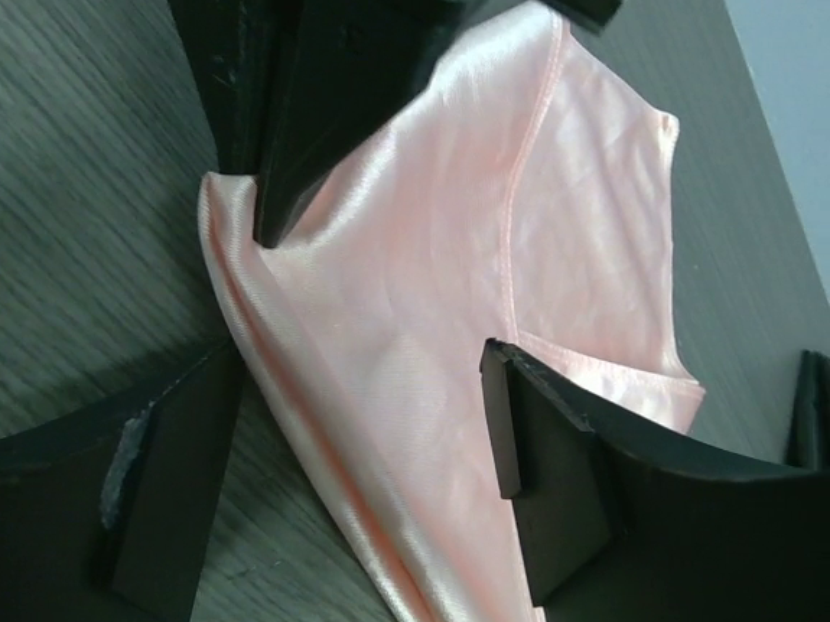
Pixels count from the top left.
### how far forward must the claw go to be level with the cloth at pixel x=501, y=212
9.8 centimetres

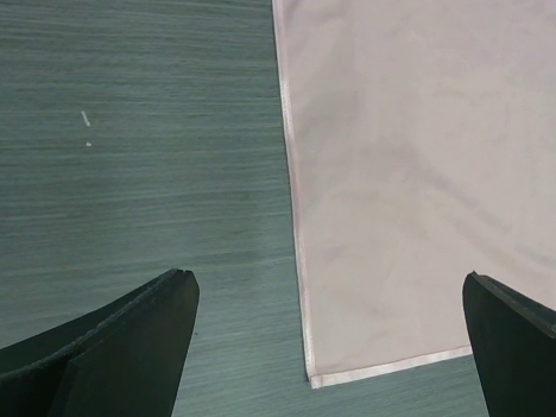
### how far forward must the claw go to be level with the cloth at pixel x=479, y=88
29.5 centimetres

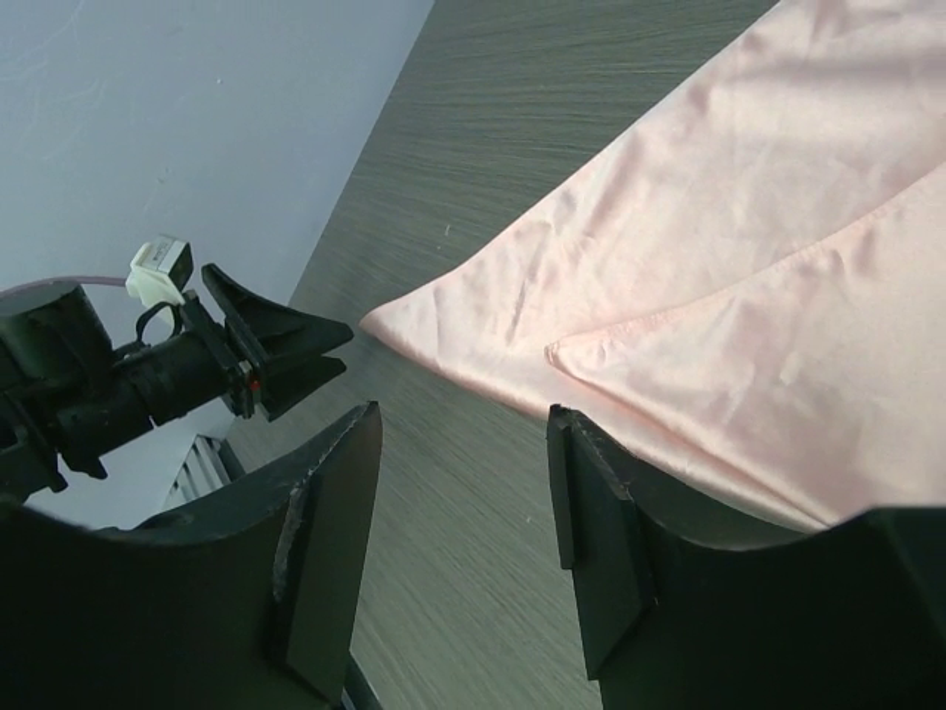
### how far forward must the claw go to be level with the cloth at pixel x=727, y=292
14.9 centimetres

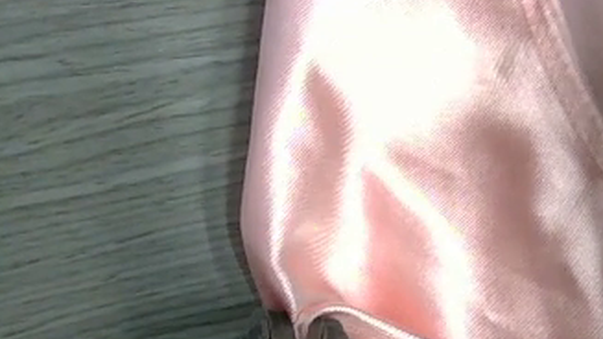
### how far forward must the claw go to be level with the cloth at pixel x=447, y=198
3.1 centimetres

